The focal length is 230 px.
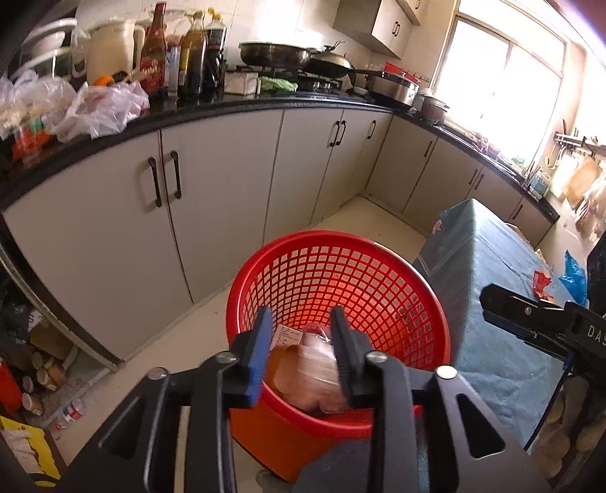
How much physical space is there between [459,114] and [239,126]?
1.99m

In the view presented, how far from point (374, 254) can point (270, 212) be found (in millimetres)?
709

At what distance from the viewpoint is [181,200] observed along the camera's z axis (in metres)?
0.53

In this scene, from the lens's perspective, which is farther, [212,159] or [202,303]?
[202,303]

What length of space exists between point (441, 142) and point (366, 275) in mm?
1510

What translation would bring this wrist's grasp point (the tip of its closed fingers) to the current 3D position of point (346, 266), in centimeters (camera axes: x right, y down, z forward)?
(5.4, -1.8, 14.1)

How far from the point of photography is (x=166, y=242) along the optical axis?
559mm

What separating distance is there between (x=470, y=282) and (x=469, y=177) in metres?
1.43

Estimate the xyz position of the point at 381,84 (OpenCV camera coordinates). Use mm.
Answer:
(565, -1179, 1260)

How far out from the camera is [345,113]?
2.954 feet

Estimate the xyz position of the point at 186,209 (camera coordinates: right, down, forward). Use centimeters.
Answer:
(-30.4, -11.3, 55.8)

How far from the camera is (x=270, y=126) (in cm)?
61.8

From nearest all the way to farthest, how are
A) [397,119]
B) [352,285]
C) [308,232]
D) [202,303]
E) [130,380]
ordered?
1. [308,232]
2. [352,285]
3. [130,380]
4. [202,303]
5. [397,119]

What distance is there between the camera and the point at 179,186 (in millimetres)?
485

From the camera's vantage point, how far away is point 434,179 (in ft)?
4.58

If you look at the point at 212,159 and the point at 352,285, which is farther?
the point at 212,159

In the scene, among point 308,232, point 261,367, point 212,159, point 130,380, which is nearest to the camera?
point 261,367

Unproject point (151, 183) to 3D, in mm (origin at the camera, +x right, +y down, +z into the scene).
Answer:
(-333, -151, 425)

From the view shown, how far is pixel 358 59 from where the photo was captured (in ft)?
4.78

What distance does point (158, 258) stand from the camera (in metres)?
0.56

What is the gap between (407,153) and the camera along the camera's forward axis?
143.5 cm

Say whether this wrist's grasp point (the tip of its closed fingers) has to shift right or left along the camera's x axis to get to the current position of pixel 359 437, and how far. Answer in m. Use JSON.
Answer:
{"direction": "right", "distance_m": 0.039}

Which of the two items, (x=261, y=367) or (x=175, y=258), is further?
(x=175, y=258)

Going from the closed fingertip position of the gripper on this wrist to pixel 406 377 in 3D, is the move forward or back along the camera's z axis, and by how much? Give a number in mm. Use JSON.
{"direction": "back", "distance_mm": 69}

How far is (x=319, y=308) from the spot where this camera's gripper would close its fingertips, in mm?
176

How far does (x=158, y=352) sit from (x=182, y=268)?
364mm

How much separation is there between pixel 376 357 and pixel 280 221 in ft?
3.19
